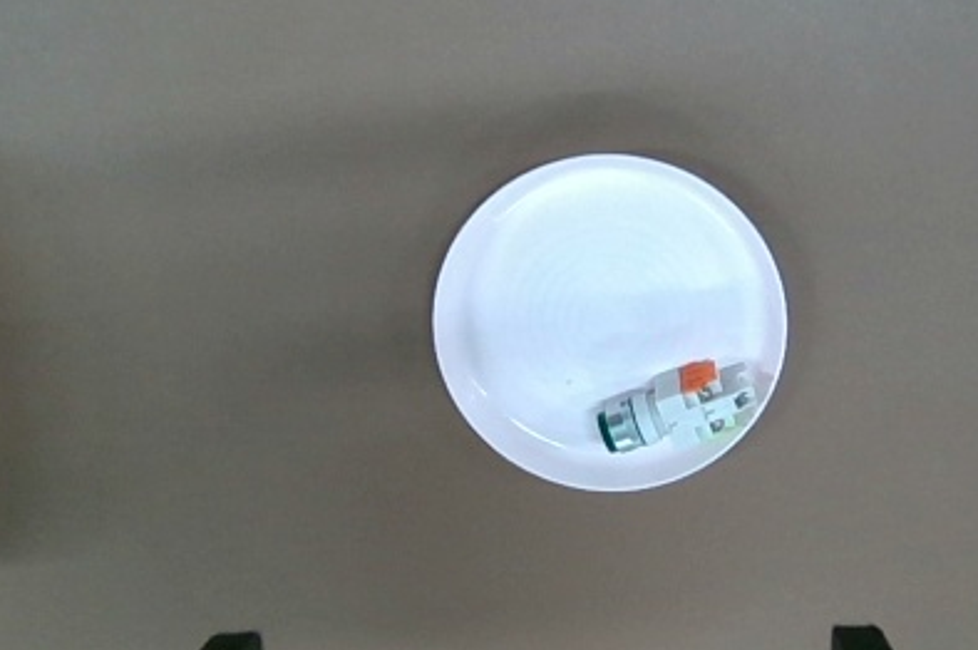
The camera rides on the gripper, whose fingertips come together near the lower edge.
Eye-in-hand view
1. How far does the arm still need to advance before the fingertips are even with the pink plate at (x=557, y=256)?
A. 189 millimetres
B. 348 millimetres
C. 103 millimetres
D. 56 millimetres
B.
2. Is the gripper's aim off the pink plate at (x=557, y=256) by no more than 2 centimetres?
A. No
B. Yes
A.
